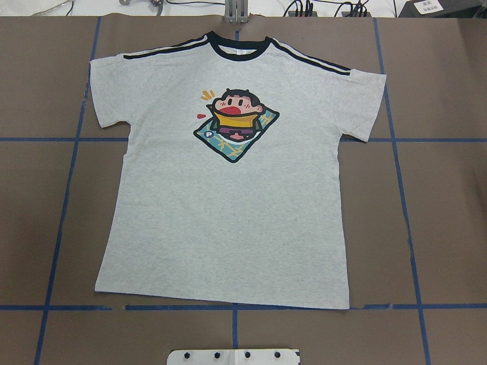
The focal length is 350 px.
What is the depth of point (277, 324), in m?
0.747
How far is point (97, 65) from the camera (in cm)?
96.3
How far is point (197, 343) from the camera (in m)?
0.733
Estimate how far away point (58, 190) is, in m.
0.850
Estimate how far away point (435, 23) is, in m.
1.035
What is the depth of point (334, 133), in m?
0.901
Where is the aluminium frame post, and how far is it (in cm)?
(236, 10), 98.7 cm
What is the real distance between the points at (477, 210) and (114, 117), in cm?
91.8
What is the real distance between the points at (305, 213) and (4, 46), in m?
0.942
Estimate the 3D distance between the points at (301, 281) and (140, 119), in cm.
55.8
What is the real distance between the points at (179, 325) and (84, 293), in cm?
21.9
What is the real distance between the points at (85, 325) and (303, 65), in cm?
82.8
